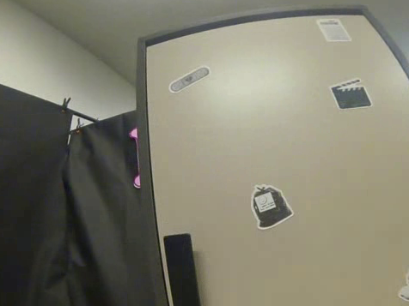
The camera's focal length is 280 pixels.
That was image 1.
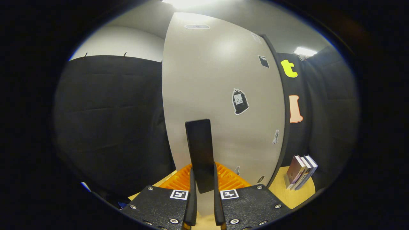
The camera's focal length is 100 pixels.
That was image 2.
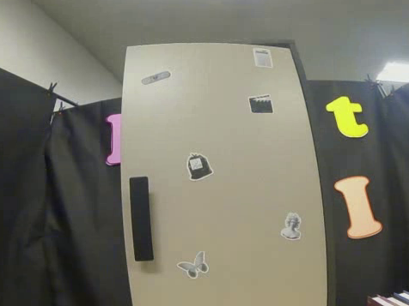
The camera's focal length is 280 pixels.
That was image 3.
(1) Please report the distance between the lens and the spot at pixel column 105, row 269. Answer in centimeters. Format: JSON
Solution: {"estimate_cm": 99.8}
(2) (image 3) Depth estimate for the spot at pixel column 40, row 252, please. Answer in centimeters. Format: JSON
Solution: {"estimate_cm": 98.4}
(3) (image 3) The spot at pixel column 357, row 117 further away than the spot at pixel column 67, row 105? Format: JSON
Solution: {"estimate": false}
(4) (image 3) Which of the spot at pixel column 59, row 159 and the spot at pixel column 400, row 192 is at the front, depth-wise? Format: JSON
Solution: {"estimate": "spot at pixel column 400, row 192"}
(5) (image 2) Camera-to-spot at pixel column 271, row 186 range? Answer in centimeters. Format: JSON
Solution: {"estimate_cm": 40.4}
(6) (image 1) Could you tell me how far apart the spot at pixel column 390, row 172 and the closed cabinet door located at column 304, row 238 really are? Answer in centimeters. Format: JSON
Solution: {"estimate_cm": 12.2}
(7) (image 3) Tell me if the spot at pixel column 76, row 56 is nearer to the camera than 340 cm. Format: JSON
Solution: {"estimate": true}
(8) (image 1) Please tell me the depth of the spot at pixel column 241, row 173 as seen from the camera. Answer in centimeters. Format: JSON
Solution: {"estimate_cm": 29.1}
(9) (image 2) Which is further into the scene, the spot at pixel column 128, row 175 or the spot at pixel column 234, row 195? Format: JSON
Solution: {"estimate": "spot at pixel column 128, row 175"}
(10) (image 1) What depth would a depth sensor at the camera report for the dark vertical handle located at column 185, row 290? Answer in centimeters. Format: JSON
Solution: {"estimate_cm": 25.2}
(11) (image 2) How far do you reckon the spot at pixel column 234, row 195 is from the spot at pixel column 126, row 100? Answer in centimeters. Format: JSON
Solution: {"estimate_cm": 103.8}
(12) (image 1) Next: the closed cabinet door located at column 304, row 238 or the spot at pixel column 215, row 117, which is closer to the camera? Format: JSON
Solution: {"estimate": "closed cabinet door located at column 304, row 238"}
